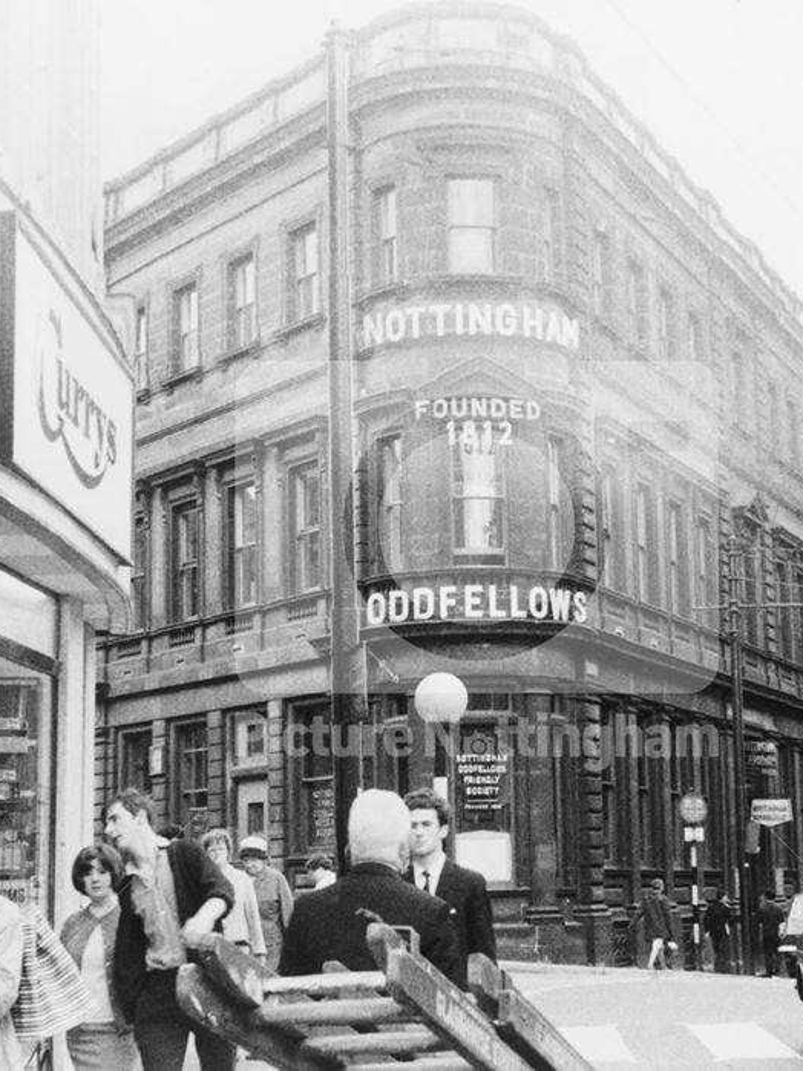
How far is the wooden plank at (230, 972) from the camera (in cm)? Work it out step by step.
Edges: (192, 941), (260, 1006)
Physical size ≈ 23.5 cm
Size in the image = sqrt((260 - 192)^2 + (1006 - 941)^2) = 94 px
Focal length ≈ 1990 px
Distance from the camera = focal length * physical size / size in the image = 1990 * 23.5 / 94 = 497.5 cm
